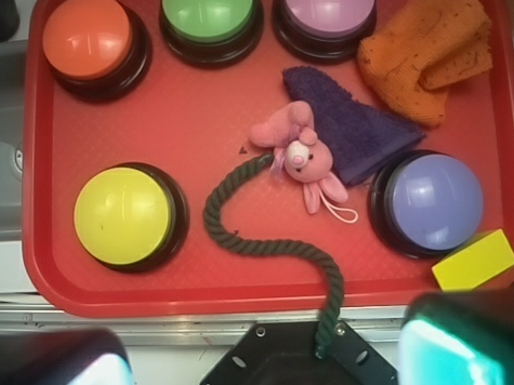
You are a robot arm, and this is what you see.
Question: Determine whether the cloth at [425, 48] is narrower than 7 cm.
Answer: no

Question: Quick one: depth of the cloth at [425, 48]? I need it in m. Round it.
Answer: 0.25 m

